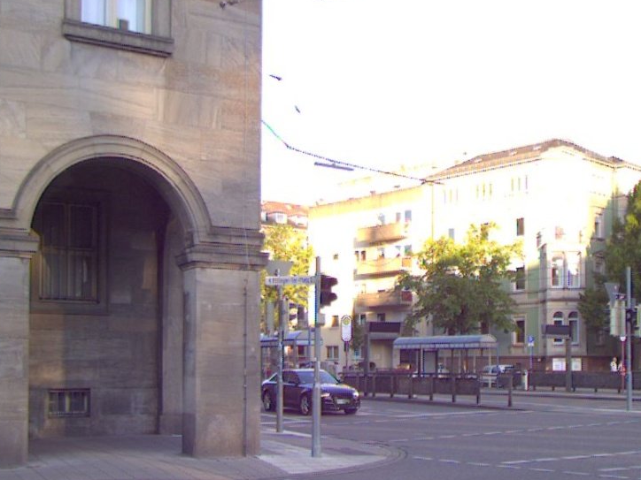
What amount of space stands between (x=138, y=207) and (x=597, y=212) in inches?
2139

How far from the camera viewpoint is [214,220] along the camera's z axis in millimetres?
15162

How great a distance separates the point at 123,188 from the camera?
1800 centimetres

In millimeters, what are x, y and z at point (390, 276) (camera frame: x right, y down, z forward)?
(6026, 3048, 75093)

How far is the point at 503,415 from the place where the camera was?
78.3 ft

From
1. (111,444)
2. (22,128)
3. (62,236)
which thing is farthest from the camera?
(62,236)

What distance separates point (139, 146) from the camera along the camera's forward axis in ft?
47.9

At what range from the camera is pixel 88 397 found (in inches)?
676

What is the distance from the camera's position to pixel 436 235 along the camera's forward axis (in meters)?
62.0

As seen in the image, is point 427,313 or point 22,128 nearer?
point 22,128

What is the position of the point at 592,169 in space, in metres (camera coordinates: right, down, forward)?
(20.55, -5.05, 66.17)

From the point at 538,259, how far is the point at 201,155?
2046 inches

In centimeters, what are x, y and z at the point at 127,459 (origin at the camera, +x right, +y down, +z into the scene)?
(-300, 327, 1332)

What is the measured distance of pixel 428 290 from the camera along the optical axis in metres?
62.4

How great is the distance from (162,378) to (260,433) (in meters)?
2.30

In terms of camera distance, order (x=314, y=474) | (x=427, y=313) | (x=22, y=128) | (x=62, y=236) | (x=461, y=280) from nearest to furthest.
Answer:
(x=314, y=474)
(x=22, y=128)
(x=62, y=236)
(x=461, y=280)
(x=427, y=313)

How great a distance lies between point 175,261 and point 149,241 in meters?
2.87

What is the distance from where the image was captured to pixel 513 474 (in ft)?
40.7

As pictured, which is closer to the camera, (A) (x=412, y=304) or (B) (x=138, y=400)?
(B) (x=138, y=400)

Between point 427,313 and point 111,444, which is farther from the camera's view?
point 427,313

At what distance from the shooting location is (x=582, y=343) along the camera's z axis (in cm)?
6352

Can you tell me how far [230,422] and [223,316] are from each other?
5.80 feet

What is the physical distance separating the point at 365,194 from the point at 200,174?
63.1 m
